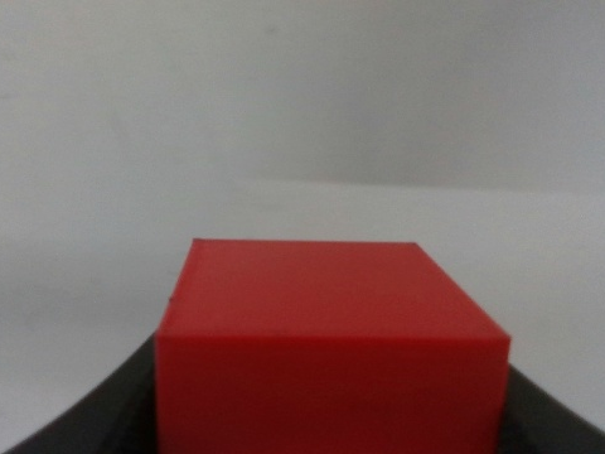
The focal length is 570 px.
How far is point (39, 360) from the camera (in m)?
0.205
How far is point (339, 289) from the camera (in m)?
0.125
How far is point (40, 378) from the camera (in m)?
0.208
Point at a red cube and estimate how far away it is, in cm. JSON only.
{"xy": [329, 347], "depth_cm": 9.6}
